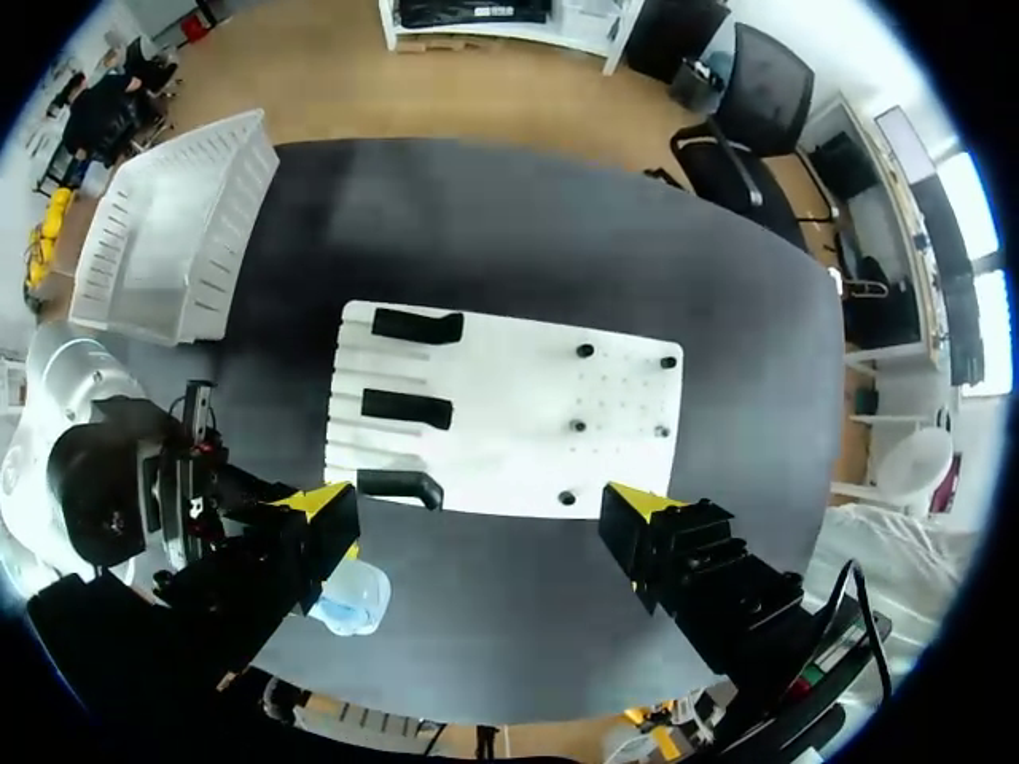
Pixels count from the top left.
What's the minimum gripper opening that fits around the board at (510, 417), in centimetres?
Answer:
15.7 cm
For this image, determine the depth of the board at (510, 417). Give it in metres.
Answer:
0.259 m
